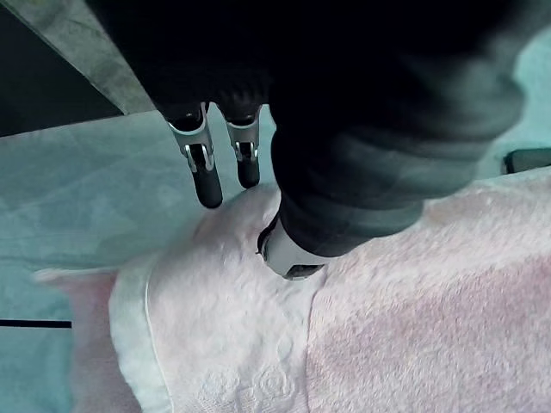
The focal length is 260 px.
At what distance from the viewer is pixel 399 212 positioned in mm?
63

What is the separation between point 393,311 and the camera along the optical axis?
5.71 inches

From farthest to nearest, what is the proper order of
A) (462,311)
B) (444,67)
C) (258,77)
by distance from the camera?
1. (462,311)
2. (258,77)
3. (444,67)

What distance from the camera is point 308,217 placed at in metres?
0.06

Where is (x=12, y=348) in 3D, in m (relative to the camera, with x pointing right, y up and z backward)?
(-0.185, -0.090, -0.172)

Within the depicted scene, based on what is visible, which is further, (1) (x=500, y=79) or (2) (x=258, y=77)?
(2) (x=258, y=77)

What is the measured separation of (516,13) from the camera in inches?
1.56

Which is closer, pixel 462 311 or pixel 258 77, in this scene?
pixel 258 77

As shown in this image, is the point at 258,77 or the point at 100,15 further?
the point at 258,77

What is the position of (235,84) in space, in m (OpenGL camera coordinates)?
(-0.015, 0.040, -0.079)

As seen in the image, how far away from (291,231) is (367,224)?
2.3 cm

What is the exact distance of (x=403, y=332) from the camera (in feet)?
0.47

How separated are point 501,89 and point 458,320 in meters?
0.14

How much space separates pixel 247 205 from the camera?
167 millimetres

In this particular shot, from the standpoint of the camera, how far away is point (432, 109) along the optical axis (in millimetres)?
45

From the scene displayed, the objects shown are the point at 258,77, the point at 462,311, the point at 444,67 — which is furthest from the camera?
the point at 462,311

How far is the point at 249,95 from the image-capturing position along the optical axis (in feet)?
0.28

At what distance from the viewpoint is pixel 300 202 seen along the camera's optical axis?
61mm

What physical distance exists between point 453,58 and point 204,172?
141 millimetres

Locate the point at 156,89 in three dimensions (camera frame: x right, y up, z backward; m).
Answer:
(-0.037, 0.037, -0.076)

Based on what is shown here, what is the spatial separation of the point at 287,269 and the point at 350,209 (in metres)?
0.04
